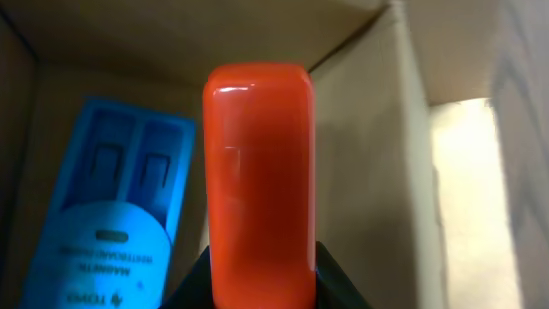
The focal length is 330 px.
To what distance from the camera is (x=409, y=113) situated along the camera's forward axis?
0.365ft

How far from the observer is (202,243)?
0.562ft

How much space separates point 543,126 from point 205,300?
0.350m

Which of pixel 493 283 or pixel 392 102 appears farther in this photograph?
pixel 493 283

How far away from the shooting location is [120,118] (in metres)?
0.147

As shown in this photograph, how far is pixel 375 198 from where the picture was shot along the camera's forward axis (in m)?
0.117

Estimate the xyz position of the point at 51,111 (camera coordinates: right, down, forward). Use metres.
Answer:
(-0.108, -0.021, 0.154)

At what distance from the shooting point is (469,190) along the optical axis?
0.209 metres

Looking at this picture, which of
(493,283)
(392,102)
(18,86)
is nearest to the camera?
(392,102)

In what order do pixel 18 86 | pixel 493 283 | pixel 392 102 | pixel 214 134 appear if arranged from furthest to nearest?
pixel 493 283, pixel 18 86, pixel 392 102, pixel 214 134

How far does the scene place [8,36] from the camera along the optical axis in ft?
0.410

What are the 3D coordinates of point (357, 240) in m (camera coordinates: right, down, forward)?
(0.031, 0.032, 0.124)

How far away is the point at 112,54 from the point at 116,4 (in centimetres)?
4.3

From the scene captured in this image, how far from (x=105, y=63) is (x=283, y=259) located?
0.468ft

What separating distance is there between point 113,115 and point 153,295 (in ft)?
0.266

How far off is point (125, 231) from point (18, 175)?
0.060 meters

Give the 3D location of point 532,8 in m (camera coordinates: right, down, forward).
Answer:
(0.256, -0.145, 0.320)

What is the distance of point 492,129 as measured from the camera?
0.209m

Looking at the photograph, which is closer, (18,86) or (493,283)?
(18,86)

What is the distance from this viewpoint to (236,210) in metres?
0.065

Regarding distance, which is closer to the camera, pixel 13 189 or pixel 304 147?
pixel 304 147

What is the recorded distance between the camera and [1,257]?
0.454ft
